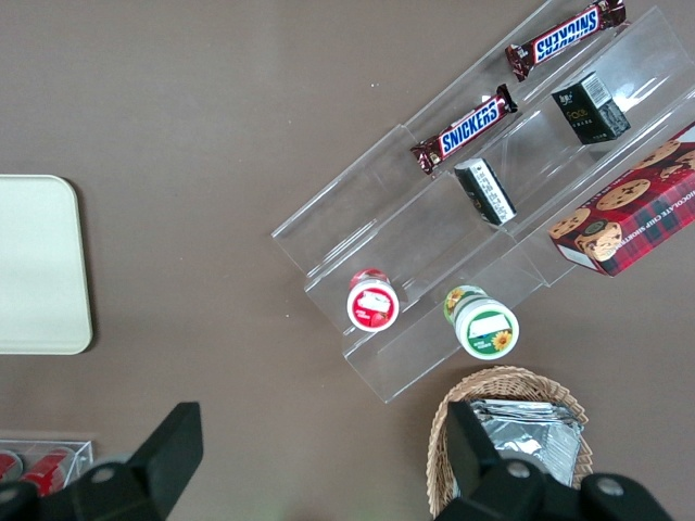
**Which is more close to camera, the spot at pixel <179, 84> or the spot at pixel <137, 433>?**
The spot at pixel <179, 84>.

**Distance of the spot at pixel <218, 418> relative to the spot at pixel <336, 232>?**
0.333 m.

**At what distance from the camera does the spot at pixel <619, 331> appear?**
0.638 m.

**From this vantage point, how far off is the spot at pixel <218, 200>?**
0.587 m.

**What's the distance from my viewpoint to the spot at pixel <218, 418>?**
0.650 m.

